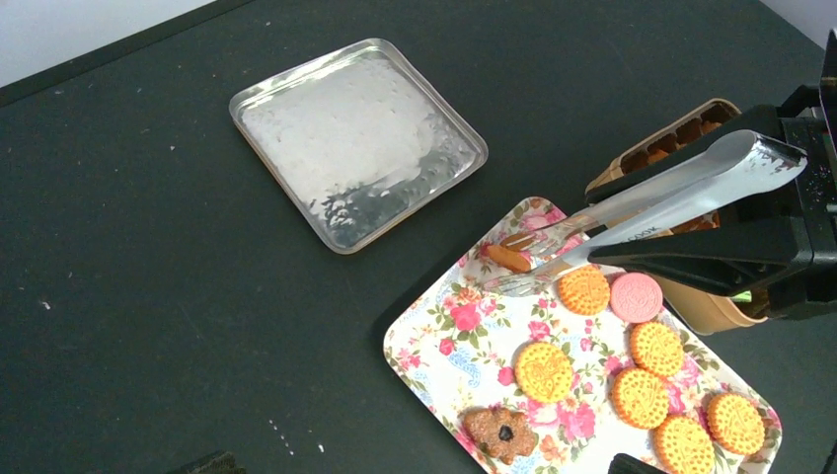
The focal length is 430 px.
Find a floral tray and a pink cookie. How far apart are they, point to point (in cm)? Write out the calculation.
Floral tray: at (454, 338), depth ~ 35.2 cm
Pink cookie: at (635, 288), depth ~ 38.2 cm
Gap in the image plane ~ 16.8 cm
Depth gap = 38.2 - 35.2 = 3.0 cm
Distance = sqrt(gap in the image plane**2 + depth gap**2) = sqrt(16.8**2 + 3.0**2) = 17.1 cm
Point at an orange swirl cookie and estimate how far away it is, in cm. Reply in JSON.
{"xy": [736, 425], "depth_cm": 35.6}
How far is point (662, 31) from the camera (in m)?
0.556
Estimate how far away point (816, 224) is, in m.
0.177
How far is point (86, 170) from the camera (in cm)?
35.4
